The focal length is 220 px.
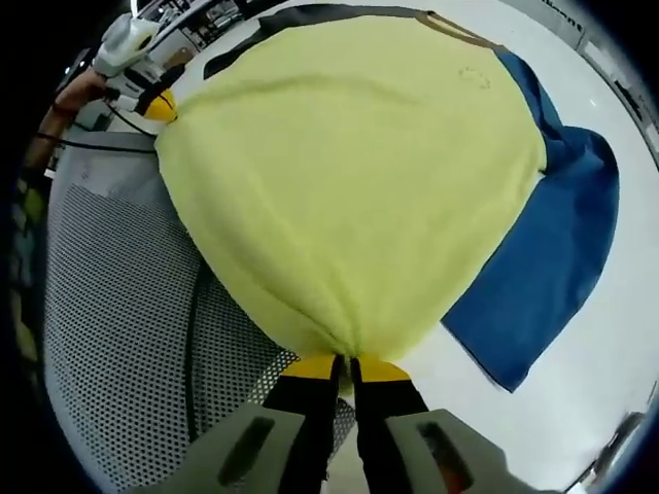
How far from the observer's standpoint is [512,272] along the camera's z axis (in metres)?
0.107

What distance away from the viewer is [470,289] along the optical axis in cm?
11.0

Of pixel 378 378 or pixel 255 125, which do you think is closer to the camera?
pixel 378 378

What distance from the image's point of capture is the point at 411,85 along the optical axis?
0.430 feet

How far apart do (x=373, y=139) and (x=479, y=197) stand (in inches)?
3.12

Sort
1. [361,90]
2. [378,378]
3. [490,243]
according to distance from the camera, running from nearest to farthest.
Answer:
[378,378]
[490,243]
[361,90]

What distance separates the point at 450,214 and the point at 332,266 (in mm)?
76

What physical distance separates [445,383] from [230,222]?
0.173 meters

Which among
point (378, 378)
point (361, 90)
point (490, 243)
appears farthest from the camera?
point (361, 90)

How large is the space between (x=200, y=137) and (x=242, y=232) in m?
0.126

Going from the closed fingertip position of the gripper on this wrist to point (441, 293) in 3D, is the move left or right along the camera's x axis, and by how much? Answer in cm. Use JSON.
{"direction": "right", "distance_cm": 4.5}

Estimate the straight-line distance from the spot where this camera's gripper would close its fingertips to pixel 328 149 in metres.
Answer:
0.129

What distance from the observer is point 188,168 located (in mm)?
145

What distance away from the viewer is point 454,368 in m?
0.107

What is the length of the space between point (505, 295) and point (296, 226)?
138 mm

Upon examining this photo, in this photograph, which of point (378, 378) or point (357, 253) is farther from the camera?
point (357, 253)

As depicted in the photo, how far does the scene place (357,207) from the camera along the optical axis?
0.410ft

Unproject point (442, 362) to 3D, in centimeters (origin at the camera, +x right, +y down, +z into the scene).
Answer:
(6.1, 6.4, 10.9)

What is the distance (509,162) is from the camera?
0.111m

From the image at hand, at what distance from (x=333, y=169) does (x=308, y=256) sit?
58mm

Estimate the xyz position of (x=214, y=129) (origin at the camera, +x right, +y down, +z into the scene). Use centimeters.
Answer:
(-12.0, -12.1, 15.4)

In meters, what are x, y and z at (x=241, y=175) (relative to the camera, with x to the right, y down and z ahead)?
(-0.072, -0.059, 0.137)

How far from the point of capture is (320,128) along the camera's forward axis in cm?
13.6

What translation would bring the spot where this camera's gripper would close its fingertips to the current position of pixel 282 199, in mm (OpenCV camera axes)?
(-48, -92, 4)

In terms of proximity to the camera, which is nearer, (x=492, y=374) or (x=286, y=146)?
(x=492, y=374)

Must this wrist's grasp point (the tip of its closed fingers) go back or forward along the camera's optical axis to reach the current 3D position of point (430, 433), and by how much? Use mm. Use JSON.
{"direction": "back", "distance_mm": 83}

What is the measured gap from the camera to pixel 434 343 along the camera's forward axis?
0.111 meters
